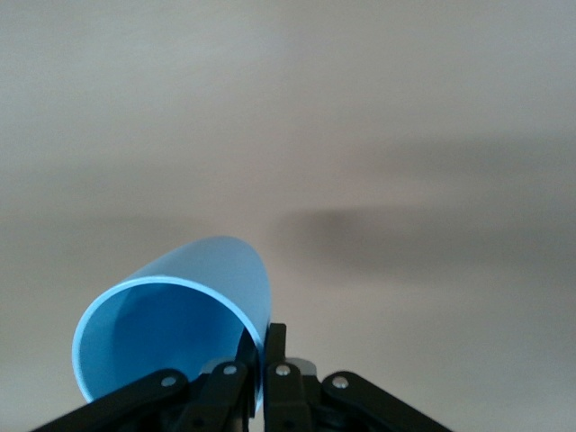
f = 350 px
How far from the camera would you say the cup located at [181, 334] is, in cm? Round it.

20 centimetres.

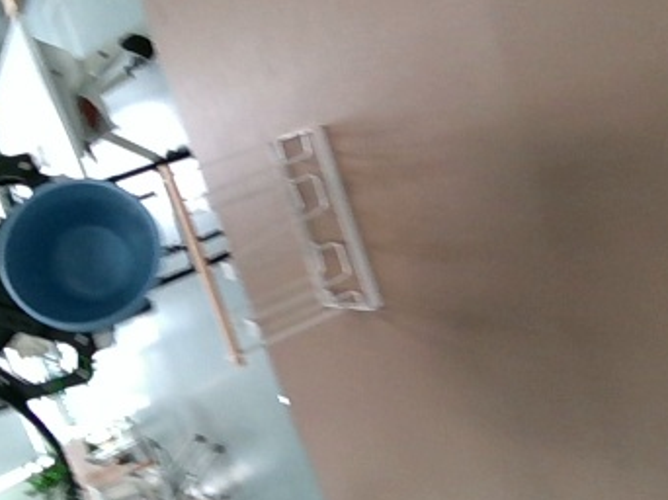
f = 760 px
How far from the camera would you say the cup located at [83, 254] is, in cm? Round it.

36 centimetres.

